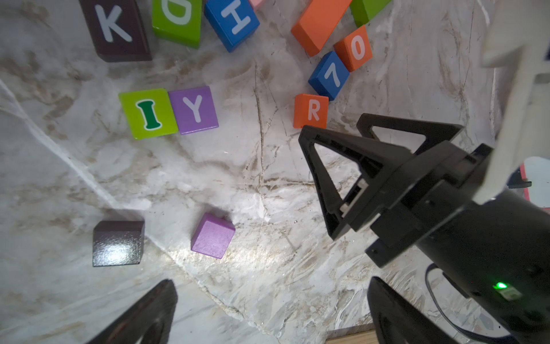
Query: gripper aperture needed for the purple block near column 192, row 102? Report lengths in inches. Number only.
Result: 1.1
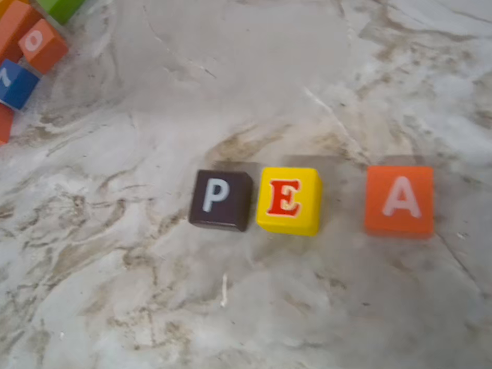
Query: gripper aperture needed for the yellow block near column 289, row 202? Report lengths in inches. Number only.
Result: 1.2
